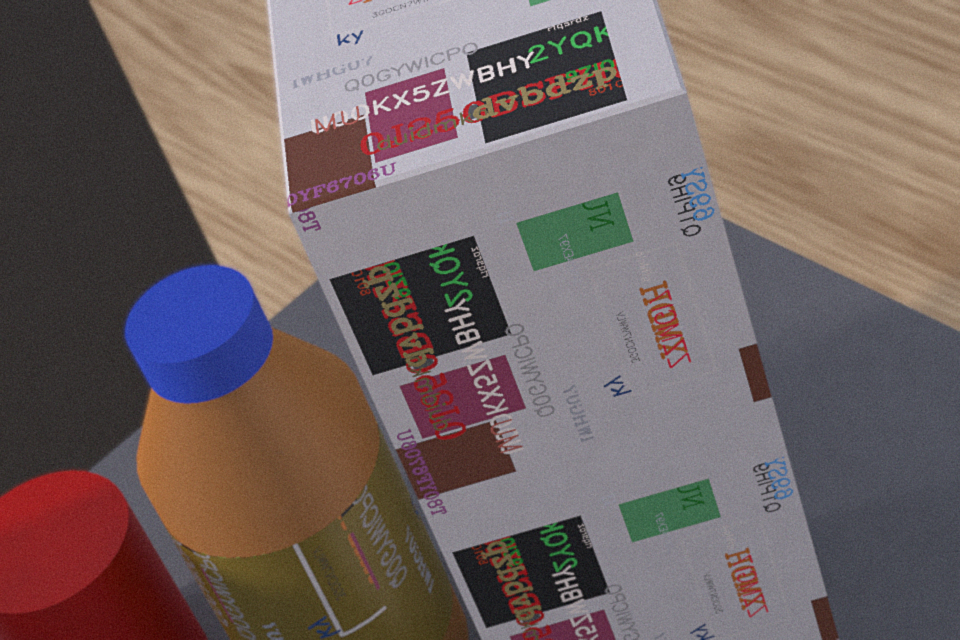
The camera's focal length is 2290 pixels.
How far into the scene is the point at x=613, y=611, counting from the camera? Give it in inches.
Answer: 19.0
Estimate the distance between the camera and the point at x=37, y=425. Give it in inches.
Answer: 41.9
For this image, determine the depth of the point at x=137, y=395. Give it in inches.
Answer: 43.2
the depth at the bottle @ x=277, y=475? Give it in inches.
Answer: 20.0
Which is the closer of the two, the point at x=248, y=358 or the point at x=357, y=219?
Answer: point at x=357, y=219
What's the spatial distance between the point at x=159, y=288 and the bottle @ x=277, y=475? Give it in inches.
Answer: 2.0
camera to the point at x=83, y=55 distance pls
Give it in inches.
Answer: 39.4
what is distance of the point at x=159, y=288 to the camera
Give it in inches.
Answer: 20.1
